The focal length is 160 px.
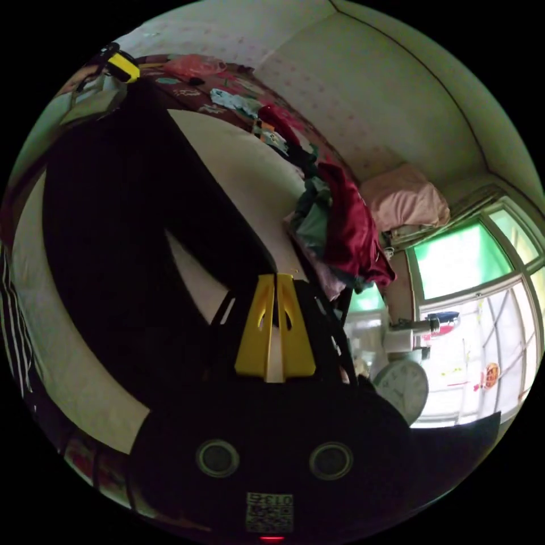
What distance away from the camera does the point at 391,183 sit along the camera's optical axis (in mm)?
1230

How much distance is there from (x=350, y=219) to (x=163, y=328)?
430mm

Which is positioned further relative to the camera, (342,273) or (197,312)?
(342,273)

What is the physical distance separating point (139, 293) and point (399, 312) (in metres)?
1.505

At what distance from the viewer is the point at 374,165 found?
1.531m

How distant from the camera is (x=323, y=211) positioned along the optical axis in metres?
0.363

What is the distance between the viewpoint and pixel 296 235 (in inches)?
18.51

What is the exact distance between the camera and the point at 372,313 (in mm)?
682

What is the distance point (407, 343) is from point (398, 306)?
1.863ft

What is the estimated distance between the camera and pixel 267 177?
0.512 meters

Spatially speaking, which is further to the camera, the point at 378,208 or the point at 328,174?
the point at 378,208

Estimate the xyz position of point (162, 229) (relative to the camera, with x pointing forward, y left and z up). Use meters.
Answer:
(0.261, 0.222, 0.096)

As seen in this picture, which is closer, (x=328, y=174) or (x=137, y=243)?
(x=137, y=243)

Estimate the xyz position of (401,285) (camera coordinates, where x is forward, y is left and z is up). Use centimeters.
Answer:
(115.8, -114.2, -6.8)

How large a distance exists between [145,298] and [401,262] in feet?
6.064

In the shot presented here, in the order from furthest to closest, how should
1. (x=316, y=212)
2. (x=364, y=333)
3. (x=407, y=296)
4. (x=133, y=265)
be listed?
(x=407, y=296) > (x=364, y=333) > (x=316, y=212) > (x=133, y=265)

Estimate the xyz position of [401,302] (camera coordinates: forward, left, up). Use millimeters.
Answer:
(1061, -1057, -209)

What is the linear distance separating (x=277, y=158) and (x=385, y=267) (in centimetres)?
62.3

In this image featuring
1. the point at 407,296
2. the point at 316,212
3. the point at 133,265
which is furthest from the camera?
the point at 407,296

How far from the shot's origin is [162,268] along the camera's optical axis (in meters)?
0.252

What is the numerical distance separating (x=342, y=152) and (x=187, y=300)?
2328 millimetres

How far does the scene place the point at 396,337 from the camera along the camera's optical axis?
0.676 m

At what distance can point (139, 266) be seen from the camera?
22.7 centimetres
